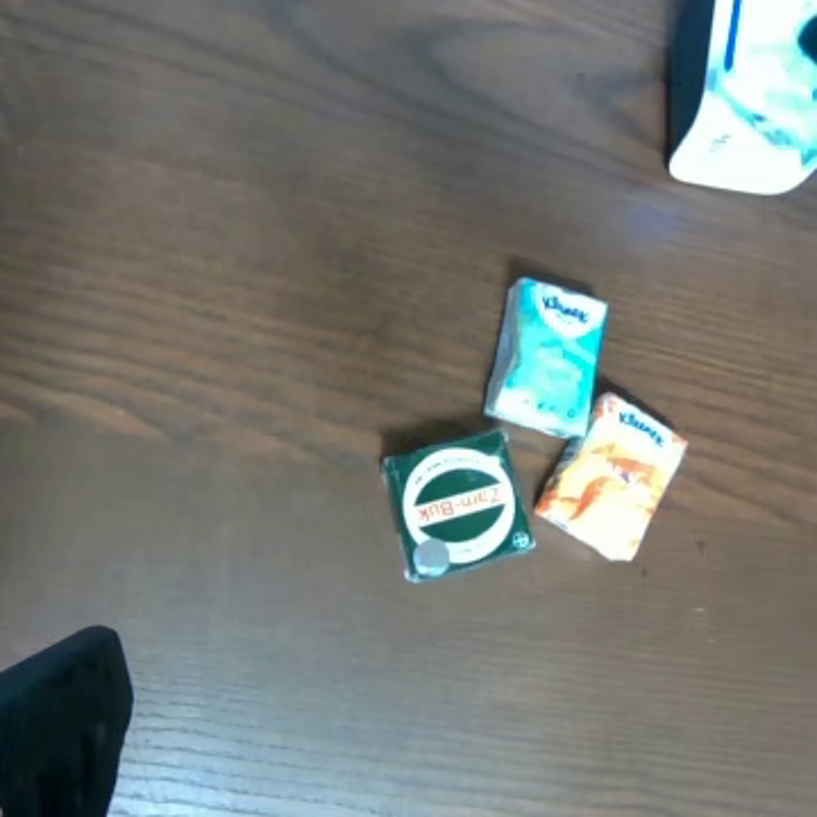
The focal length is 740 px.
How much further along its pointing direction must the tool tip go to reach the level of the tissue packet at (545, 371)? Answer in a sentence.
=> Only counting the approach direction, the tissue packet at (545, 371) is forward of the fingertip plane by 27.5cm.
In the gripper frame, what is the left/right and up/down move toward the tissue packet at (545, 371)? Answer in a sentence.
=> The sideways and vertical offset from the gripper's axis to the tissue packet at (545, 371) is 3.4cm to the right and 7.5cm down.
